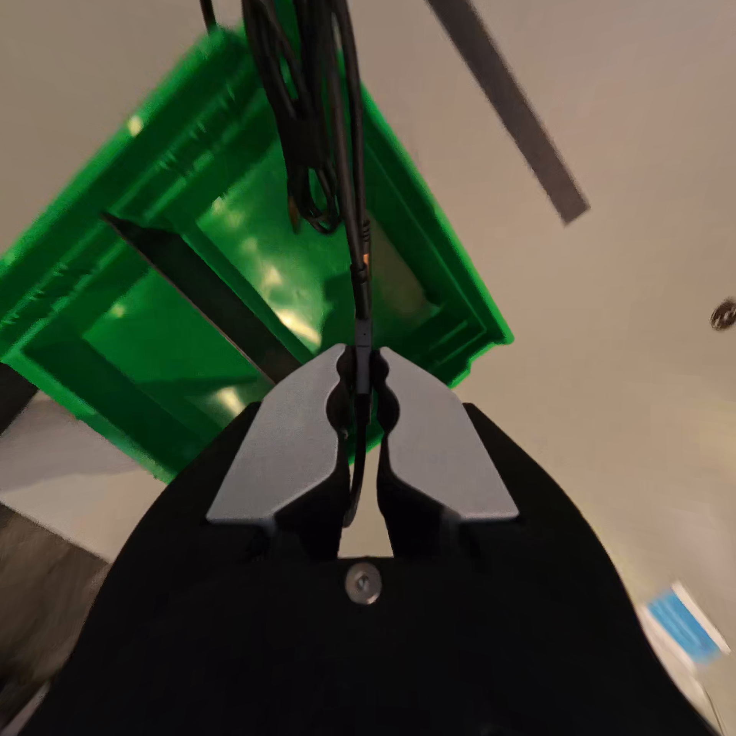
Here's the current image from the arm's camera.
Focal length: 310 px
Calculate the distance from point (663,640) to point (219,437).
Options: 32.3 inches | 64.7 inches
32.3 inches
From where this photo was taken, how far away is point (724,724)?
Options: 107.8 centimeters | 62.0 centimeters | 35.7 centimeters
62.0 centimeters
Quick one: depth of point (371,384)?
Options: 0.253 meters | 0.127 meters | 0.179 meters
0.127 meters
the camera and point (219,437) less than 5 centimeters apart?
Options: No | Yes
No
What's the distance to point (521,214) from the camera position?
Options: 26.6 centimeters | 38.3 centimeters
26.6 centimeters
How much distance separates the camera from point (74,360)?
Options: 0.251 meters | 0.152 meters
0.251 meters
